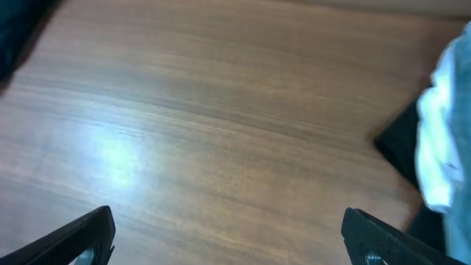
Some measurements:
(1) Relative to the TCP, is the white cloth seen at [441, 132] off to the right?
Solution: Yep
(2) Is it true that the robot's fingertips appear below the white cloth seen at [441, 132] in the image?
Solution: Yep
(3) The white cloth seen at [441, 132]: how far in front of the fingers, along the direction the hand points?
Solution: 18.0 cm
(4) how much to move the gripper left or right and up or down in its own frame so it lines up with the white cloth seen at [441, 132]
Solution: Right: 24.1 cm, down: 4.4 cm
